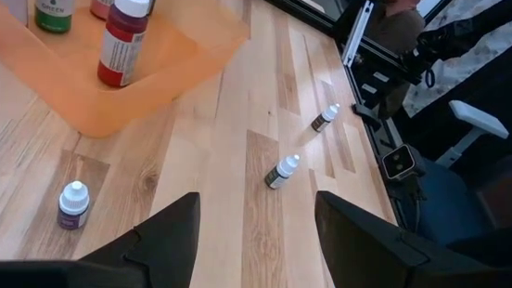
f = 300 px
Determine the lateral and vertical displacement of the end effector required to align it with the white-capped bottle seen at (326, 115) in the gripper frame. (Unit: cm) right: 12.5 cm / down: 4.0 cm
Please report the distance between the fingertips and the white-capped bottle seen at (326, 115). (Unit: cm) 35.8 cm
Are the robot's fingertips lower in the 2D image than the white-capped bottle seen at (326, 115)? yes
